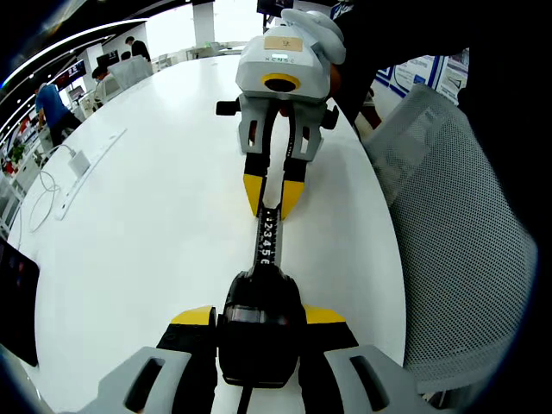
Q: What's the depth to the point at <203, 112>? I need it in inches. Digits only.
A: 14.3
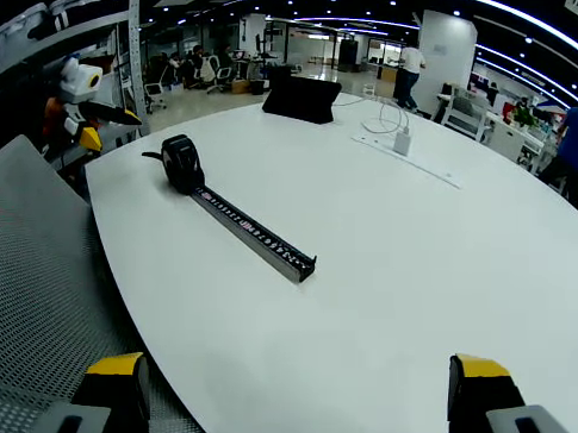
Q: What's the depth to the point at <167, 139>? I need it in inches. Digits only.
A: 14.3
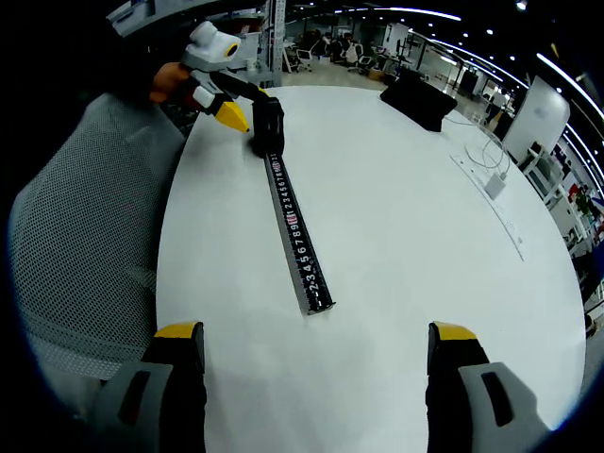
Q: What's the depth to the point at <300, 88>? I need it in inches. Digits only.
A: 20.8
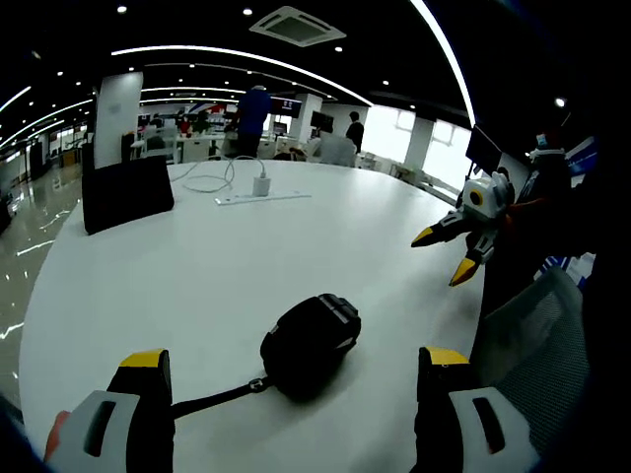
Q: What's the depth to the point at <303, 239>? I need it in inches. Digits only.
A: 15.9
